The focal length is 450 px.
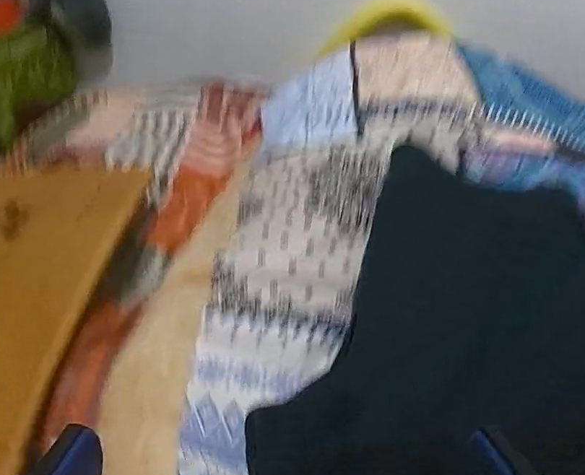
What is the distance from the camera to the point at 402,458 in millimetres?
200

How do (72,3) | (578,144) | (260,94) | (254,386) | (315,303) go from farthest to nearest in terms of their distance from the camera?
(72,3), (260,94), (578,144), (315,303), (254,386)

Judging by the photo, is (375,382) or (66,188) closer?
(375,382)

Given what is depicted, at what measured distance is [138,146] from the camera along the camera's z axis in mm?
608

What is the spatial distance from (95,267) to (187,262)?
87 millimetres

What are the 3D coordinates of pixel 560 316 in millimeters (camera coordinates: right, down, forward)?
(179, 46, 254)

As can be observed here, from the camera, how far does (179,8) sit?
3.729 feet

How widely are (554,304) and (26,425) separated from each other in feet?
1.239

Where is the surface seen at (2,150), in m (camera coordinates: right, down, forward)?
(-0.738, -0.253, 0.955)

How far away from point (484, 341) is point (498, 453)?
18.1 cm

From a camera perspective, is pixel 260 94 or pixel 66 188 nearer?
pixel 66 188

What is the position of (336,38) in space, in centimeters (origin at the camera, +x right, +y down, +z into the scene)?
(12.7, -57.1, 117.2)

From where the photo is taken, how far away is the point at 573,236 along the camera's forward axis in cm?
31.0

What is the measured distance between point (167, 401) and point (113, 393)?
0.037m

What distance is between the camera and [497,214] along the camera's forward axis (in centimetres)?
33.2

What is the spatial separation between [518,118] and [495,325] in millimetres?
266

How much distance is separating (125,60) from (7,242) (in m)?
1.051

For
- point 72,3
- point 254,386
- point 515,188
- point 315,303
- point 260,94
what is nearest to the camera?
point 254,386

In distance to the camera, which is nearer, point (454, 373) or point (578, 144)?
point (454, 373)

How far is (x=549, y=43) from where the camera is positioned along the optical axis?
3.490ft

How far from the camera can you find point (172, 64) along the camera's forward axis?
125.5cm

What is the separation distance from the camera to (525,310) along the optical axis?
264 millimetres

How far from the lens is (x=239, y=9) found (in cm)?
113.3
